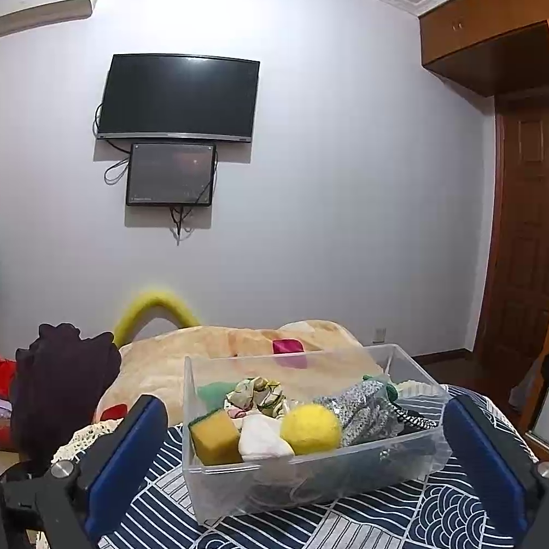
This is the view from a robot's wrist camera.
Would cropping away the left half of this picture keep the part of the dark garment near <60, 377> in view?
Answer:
no
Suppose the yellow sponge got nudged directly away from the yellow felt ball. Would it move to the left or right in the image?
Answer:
left
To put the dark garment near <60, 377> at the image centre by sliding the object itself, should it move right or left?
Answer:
right
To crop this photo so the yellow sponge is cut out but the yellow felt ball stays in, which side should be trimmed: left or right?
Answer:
left
